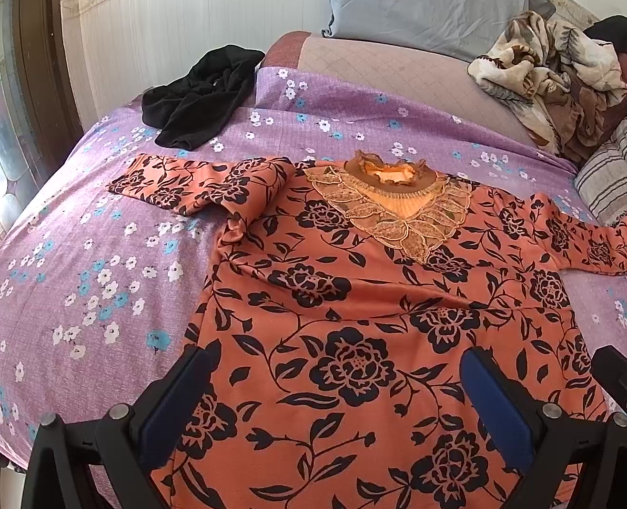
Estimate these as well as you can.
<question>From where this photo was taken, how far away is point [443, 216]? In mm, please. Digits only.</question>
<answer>412</answer>
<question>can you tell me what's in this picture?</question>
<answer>an orange garment with black flowers is spread out on a bed, with some crumpled cloths behind it and gripper jaws at the bottom edge.</answer>
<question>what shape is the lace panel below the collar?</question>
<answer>it's roughly a v shape, coming to a point at the bottom.</answer>
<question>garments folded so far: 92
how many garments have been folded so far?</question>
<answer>92 garments</answer>
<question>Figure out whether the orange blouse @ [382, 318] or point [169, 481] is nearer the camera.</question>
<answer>point [169, 481]</answer>
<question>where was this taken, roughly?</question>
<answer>on a bed in a room</answer>
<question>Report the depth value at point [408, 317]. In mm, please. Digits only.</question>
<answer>267</answer>
